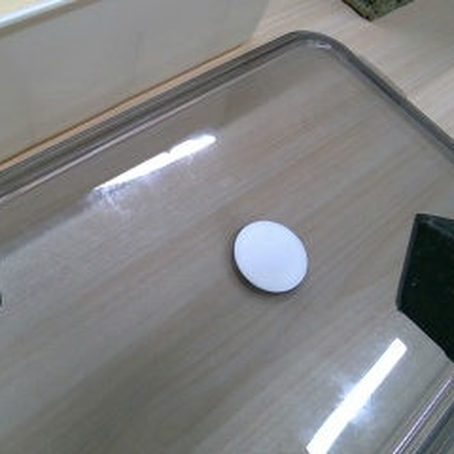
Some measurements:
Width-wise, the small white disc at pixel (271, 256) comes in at 3.6 cm.
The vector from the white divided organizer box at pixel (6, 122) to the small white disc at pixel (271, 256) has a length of 12.9 cm.
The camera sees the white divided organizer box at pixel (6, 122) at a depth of 16.9 cm.
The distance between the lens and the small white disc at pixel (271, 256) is 19.0 cm.
